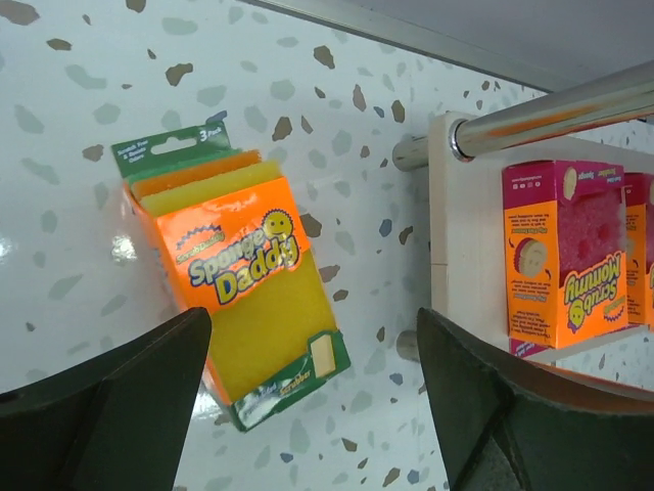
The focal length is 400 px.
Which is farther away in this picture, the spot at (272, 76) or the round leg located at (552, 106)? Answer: It's the spot at (272, 76).
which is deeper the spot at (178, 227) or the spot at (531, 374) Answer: The spot at (178, 227) is farther.
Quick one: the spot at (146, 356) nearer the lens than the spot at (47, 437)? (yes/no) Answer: No.
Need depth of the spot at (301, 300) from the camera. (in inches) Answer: I'd say 8.4 inches.
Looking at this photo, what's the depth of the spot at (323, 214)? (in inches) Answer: I'd estimate 11.7 inches.
